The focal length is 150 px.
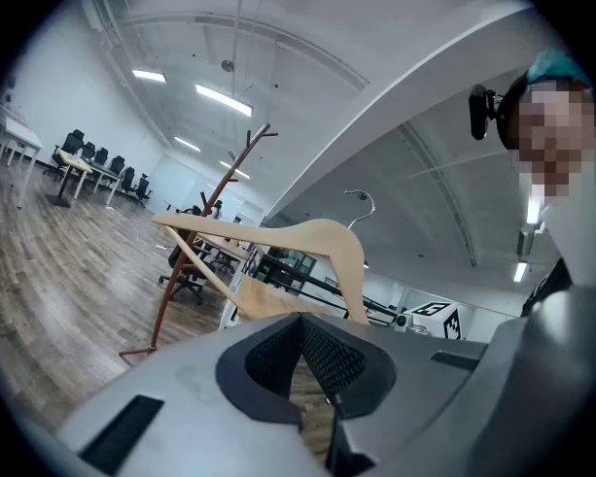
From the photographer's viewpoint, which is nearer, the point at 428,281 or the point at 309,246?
the point at 309,246

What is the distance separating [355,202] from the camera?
3.724m

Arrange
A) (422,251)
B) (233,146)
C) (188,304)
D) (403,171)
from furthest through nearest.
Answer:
(233,146)
(422,251)
(403,171)
(188,304)

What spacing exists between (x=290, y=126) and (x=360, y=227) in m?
3.557

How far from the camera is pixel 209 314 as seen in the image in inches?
59.66

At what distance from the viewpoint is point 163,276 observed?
1.458 metres

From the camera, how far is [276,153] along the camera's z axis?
397.5 centimetres

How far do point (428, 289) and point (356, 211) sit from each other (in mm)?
5307

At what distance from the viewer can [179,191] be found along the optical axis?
4.702 metres

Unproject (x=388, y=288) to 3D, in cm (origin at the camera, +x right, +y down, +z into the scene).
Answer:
(437.8, 238.8, 625.5)

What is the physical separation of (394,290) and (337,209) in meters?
5.123

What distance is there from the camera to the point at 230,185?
562.4cm

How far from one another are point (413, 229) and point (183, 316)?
4738 millimetres

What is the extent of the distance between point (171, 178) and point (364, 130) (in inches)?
270.25

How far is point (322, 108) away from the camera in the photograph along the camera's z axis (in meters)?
2.056

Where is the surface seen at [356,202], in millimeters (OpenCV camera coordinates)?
(1549, -960, 3700)

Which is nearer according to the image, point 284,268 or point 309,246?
point 309,246

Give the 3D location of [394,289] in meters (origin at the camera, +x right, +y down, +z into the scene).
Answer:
(4.664, 2.482, 6.156)

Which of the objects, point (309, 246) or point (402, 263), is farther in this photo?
point (402, 263)

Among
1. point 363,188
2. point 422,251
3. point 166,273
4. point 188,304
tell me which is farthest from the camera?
point 422,251

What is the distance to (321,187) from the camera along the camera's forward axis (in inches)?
154.22

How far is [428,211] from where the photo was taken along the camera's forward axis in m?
2.474

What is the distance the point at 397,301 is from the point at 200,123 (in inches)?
424.51
